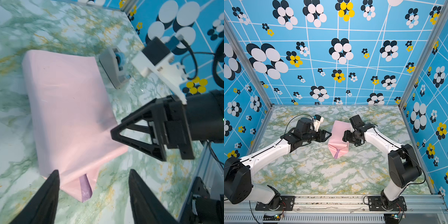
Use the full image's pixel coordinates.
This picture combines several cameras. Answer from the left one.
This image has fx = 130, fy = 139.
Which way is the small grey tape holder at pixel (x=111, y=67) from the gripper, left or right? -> To grasp the small grey tape holder at pixel (x=111, y=67), the jaws have to slide right.
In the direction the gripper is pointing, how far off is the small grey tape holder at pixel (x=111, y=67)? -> The approach depth from the fingertips to the small grey tape holder at pixel (x=111, y=67) is about 32.4 cm.
